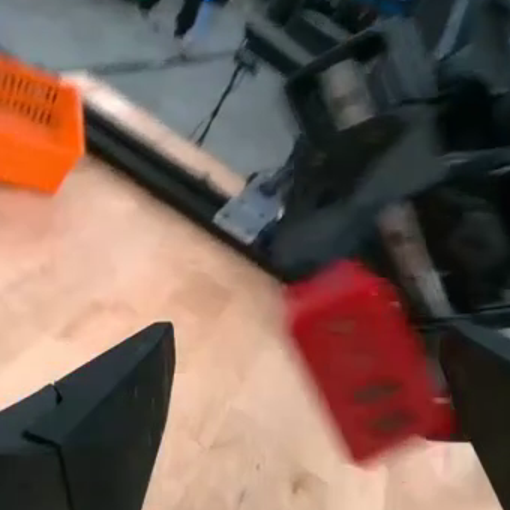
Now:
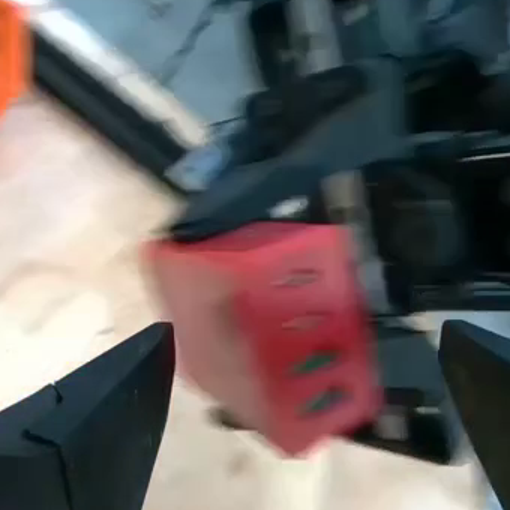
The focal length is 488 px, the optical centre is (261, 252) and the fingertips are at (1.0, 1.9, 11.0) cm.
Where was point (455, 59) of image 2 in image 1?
[463, 86]
